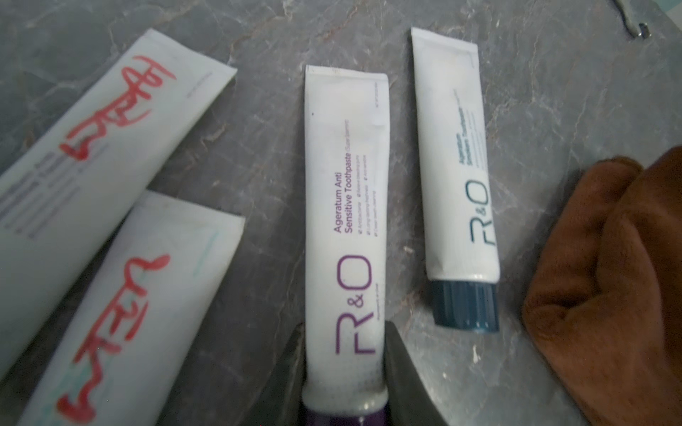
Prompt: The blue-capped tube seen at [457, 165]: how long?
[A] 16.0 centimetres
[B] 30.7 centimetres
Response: A

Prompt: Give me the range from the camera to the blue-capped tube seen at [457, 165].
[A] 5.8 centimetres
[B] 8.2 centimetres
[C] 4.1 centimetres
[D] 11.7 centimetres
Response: D

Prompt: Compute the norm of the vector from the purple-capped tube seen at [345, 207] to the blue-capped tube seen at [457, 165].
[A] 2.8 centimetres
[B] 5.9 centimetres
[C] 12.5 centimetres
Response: B

